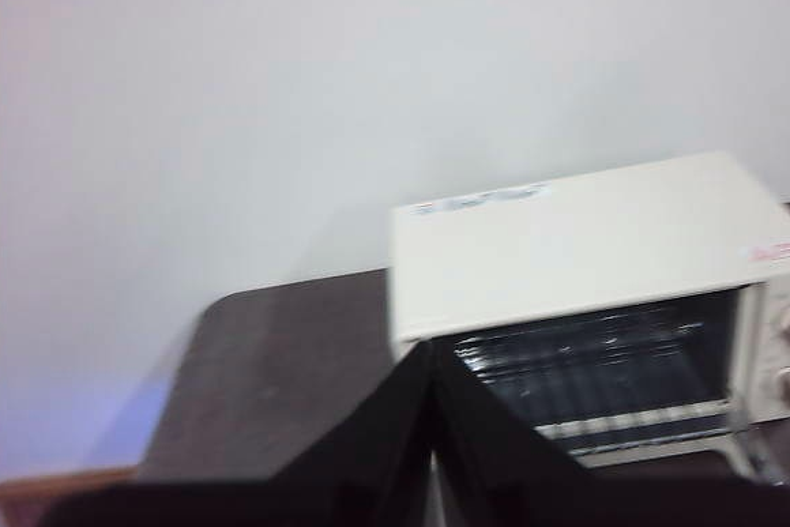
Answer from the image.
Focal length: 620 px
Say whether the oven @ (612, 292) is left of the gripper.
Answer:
No
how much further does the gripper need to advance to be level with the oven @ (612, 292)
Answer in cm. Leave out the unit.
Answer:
34.2
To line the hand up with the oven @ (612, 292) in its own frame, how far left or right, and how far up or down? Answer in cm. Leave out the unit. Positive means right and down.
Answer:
[14.3, 14.3]
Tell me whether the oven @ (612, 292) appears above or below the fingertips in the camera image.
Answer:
Above
